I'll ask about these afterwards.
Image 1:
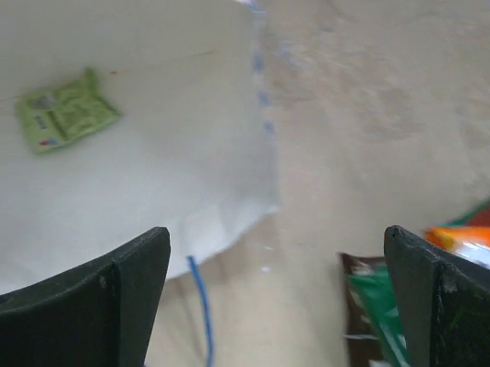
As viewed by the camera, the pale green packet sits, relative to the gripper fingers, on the left.
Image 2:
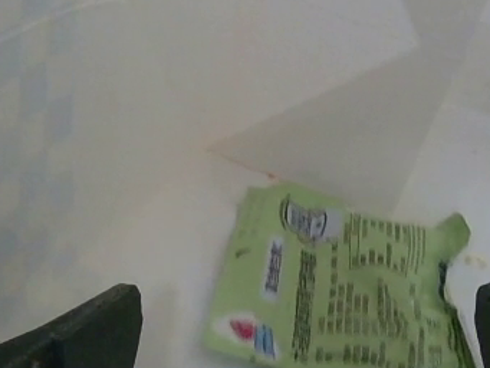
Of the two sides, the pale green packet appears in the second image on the right.
